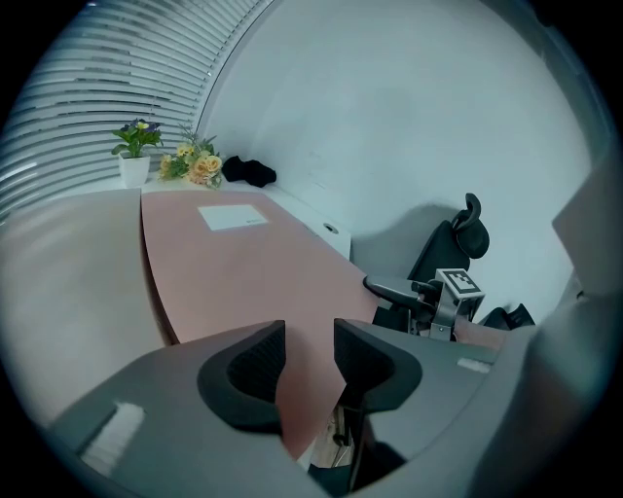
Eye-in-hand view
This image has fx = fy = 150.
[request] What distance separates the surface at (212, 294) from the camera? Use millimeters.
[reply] 111 millimeters
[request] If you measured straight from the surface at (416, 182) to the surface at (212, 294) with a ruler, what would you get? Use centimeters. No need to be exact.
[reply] 69 centimeters
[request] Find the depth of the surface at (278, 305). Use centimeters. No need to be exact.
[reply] 13 centimeters
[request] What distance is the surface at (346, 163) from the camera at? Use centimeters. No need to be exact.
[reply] 54 centimeters
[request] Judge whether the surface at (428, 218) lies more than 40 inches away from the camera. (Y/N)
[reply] N
